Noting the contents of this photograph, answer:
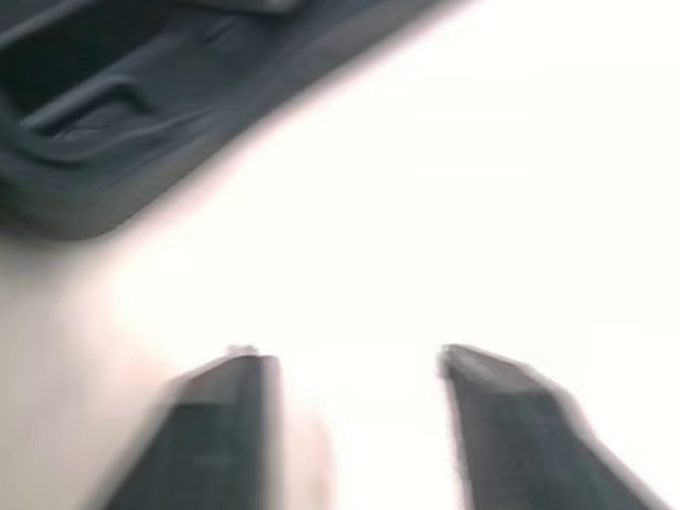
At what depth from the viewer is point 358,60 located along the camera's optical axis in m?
0.18

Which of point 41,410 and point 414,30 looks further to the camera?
point 414,30

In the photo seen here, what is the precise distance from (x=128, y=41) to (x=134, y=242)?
0.135 feet

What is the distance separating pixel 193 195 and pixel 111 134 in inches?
0.87

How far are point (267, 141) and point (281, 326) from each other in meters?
0.04

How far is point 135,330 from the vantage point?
0.13 metres

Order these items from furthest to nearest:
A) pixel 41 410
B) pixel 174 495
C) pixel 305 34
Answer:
pixel 305 34 > pixel 41 410 > pixel 174 495

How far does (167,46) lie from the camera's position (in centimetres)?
14.7

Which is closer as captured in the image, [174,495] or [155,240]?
[174,495]

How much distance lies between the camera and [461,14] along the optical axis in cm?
19.3

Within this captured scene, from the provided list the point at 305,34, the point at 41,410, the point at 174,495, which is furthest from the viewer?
the point at 305,34

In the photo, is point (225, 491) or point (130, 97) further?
point (130, 97)

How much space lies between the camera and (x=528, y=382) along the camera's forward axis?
80mm

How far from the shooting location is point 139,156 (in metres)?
0.13

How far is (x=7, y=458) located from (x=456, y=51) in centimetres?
14.4

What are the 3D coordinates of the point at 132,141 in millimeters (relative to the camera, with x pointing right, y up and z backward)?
(-41, 22, -135)

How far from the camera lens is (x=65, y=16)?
0.13 m

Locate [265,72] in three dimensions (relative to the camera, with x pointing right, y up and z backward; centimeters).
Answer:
(-1.6, 3.9, -15.2)

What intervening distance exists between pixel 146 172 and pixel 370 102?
63 mm

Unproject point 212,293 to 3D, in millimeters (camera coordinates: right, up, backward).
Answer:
(-26, -8, -140)

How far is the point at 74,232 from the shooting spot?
13.2 cm

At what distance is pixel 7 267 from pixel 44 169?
0.87 inches

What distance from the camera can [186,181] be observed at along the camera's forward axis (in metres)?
0.15
